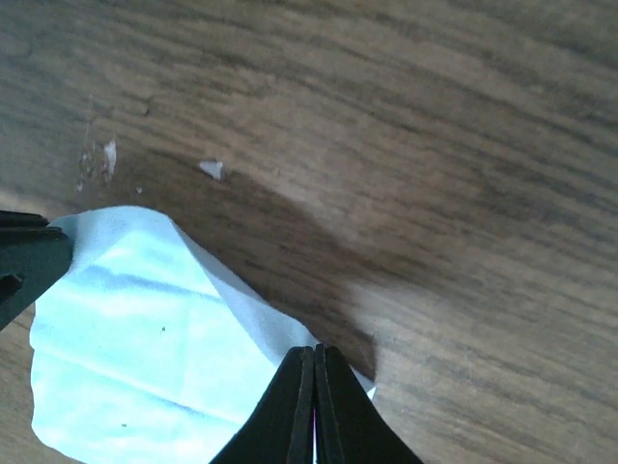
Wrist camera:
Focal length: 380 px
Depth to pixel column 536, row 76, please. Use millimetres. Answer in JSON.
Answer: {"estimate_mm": 96}
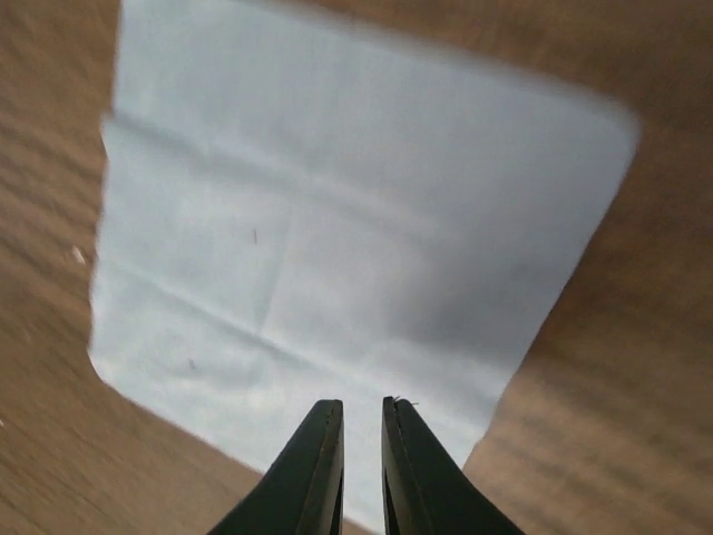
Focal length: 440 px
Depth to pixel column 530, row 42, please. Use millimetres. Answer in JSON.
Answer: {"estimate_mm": 90}
